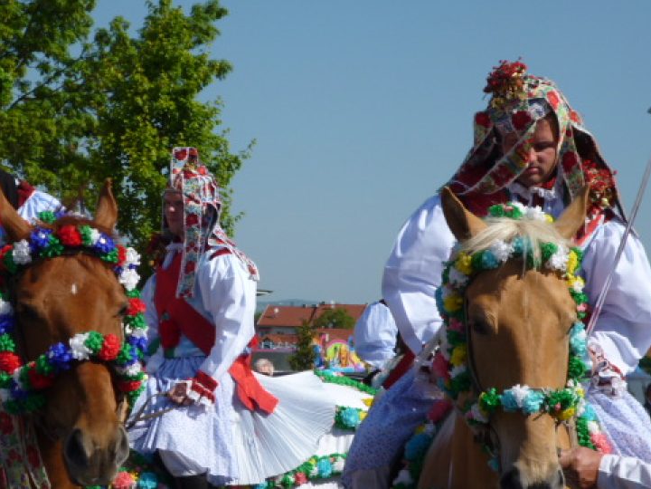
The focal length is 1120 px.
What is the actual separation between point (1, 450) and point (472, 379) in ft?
6.02

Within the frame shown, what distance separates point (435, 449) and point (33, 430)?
1.63 m

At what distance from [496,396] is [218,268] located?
4591 millimetres

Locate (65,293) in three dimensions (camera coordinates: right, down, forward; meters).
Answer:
(-0.98, 0.19, 4.18)

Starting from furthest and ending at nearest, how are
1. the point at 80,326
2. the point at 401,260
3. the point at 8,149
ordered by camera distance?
1. the point at 8,149
2. the point at 401,260
3. the point at 80,326

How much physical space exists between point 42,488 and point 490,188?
2476mm

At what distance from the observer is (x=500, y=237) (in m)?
4.09

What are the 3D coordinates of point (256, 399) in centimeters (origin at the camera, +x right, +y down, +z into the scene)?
(-52, 117, 839)

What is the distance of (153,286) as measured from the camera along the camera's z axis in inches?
343

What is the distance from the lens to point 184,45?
70.8 ft

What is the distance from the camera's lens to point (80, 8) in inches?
873

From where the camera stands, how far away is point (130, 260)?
177 inches

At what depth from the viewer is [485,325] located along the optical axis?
3887 mm

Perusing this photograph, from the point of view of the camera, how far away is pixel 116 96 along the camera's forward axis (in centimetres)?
2164

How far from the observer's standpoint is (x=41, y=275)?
424 cm

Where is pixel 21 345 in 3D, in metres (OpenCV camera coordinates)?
(-1.17, 0.39, 4.27)

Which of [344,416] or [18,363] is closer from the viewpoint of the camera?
[18,363]

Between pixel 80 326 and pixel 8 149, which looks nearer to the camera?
pixel 80 326

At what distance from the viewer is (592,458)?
4.00m

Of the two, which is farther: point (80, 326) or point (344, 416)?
point (344, 416)

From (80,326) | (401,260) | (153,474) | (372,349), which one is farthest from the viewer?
(372,349)

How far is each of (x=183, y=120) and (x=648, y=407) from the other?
34.8 feet

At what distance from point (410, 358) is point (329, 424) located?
325cm
